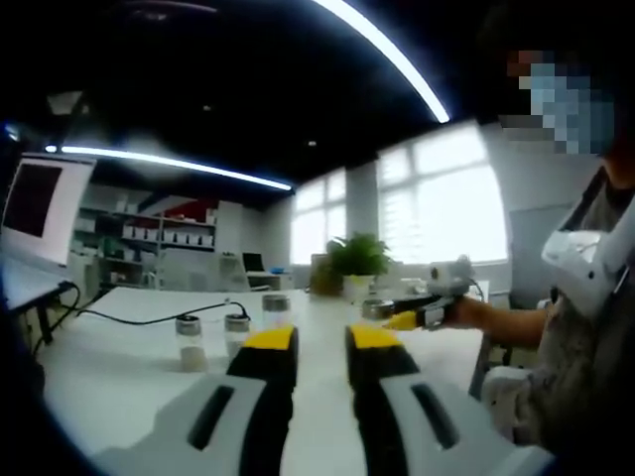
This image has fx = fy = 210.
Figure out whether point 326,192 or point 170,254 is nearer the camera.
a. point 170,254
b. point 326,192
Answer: a.
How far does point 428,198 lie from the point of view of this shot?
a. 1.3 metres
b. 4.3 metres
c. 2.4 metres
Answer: c.
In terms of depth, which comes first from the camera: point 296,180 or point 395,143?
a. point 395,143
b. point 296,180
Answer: a.
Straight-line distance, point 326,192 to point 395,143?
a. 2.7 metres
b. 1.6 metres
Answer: b.
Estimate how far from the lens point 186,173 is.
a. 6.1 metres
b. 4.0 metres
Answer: b.
